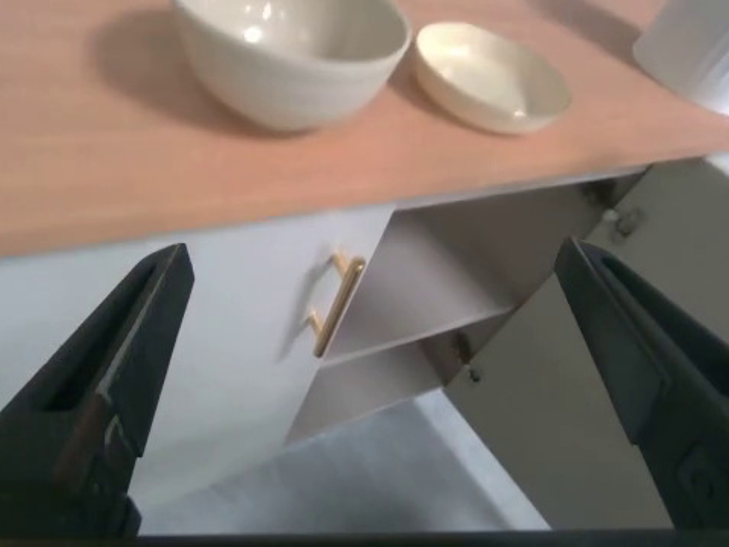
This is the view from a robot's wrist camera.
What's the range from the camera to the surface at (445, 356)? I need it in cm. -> 96.6 centimetres
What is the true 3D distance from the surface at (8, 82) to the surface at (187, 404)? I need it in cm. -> 33.6 centimetres
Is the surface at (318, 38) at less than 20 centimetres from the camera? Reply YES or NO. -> NO
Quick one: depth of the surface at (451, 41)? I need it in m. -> 0.439 metres
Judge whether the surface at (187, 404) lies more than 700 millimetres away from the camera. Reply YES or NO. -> NO
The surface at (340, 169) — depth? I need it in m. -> 0.292 metres
